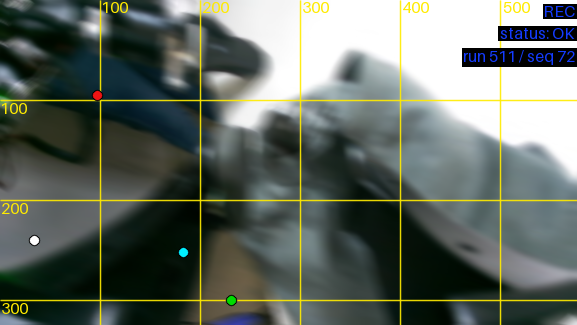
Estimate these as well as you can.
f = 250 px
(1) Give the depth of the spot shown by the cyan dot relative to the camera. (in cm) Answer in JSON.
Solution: {"estimate_cm": 7.5}
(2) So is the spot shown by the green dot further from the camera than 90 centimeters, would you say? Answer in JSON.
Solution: {"estimate": true}
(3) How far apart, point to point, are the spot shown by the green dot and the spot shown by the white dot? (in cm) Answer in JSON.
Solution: {"estimate_cm": 92.1}
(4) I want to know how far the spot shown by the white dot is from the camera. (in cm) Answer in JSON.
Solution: {"estimate_cm": 108.5}
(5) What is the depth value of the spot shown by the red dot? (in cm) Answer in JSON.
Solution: {"estimate_cm": 66.8}
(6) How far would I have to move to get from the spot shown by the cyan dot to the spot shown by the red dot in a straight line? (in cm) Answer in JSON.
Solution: {"estimate_cm": 79.8}
